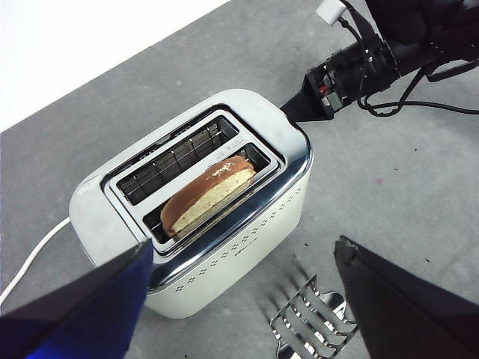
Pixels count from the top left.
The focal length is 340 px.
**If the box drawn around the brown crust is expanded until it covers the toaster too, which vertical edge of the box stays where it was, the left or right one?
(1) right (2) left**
(1)

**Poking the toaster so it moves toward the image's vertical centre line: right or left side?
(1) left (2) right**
(1)

